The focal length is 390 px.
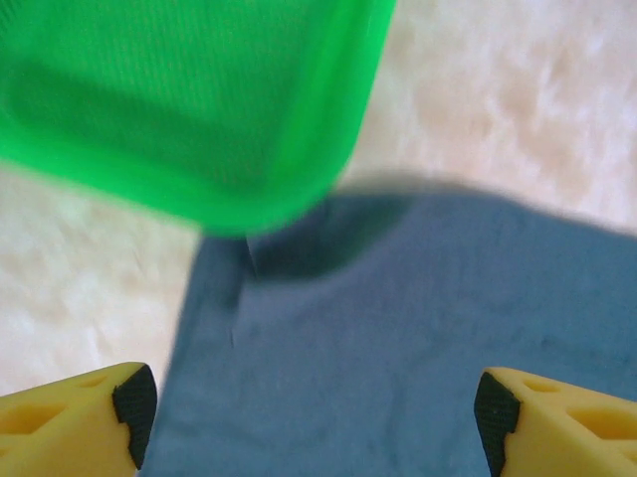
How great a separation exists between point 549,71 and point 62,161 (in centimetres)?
37.7

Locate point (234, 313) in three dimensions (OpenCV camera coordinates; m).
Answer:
(-0.053, 0.049, 0.268)

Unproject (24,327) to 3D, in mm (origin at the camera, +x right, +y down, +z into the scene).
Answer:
(-183, 55, 247)

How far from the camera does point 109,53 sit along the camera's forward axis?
0.905ft

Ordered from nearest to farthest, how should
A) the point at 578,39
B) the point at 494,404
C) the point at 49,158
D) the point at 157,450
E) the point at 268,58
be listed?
the point at 494,404, the point at 49,158, the point at 157,450, the point at 268,58, the point at 578,39

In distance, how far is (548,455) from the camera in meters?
0.07

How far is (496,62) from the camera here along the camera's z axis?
0.33 m

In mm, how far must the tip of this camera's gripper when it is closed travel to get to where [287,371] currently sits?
183

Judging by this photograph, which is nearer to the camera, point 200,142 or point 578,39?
point 200,142

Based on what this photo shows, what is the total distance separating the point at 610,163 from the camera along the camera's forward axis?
0.33m

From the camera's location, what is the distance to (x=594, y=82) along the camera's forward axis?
34.4 centimetres

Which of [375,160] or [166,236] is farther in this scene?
[375,160]

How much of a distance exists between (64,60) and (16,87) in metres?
0.04

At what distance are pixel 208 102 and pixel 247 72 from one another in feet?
0.12

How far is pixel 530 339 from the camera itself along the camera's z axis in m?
0.30

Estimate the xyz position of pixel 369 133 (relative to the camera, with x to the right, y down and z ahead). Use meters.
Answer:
(0.045, -0.084, 0.303)

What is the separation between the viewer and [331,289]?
0.921 ft

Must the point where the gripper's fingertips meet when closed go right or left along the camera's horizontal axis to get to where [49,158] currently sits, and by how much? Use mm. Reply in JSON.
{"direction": "left", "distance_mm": 115}

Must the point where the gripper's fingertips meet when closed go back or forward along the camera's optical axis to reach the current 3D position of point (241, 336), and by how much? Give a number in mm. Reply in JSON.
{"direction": "forward", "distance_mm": 173}

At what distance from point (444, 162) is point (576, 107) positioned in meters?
0.14

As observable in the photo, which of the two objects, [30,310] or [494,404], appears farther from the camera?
[30,310]

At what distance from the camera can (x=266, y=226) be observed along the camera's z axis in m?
0.18

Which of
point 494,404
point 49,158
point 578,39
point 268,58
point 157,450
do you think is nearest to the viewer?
point 494,404

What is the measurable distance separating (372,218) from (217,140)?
12.6 centimetres

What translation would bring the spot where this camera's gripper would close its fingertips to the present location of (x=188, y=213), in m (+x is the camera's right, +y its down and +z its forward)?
(-0.056, -0.047, 0.082)

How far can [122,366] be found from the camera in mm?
88

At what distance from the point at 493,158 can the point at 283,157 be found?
0.563 ft
